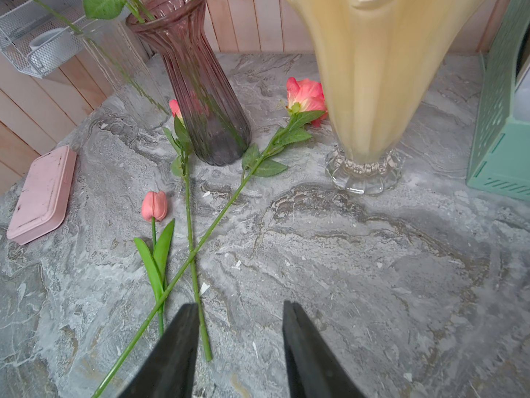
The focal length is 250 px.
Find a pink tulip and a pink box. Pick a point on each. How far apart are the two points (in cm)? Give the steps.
Pink tulip: pixel (155, 206), depth ≈ 36.2 cm
Pink box: pixel (40, 209), depth ≈ 43.3 cm
Gap across the image ≈ 22.7 cm
Depth gap = 43.3 - 36.2 = 7.1 cm
Total distance = √(gap across the image² + depth gap²) = √(22.7² + 7.1²) = 23.8 cm
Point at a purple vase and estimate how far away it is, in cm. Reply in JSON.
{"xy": [216, 122], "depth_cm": 35.4}
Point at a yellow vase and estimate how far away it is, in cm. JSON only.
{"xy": [384, 32], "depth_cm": 15.4}
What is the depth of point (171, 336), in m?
0.074
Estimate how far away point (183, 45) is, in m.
0.282
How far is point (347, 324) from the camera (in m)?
0.237
